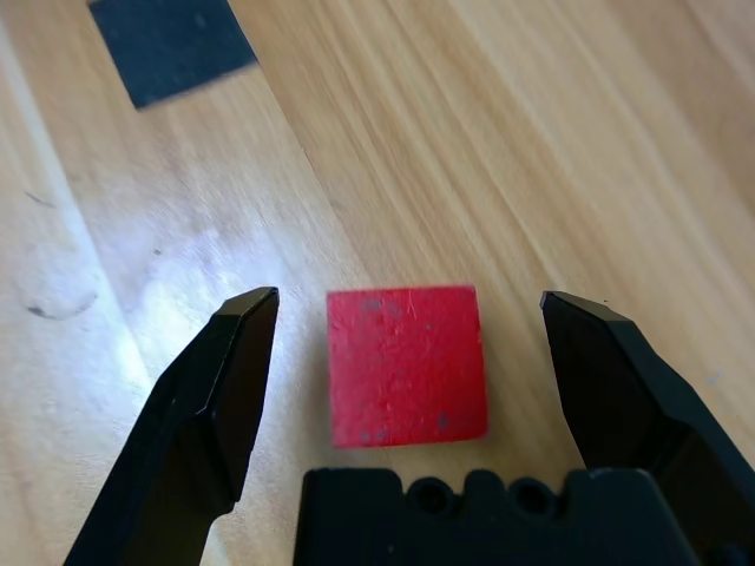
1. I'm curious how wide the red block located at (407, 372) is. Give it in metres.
Best guess: 0.040 m.
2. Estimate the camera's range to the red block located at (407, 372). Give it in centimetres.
The red block located at (407, 372) sits about 12.2 cm away.
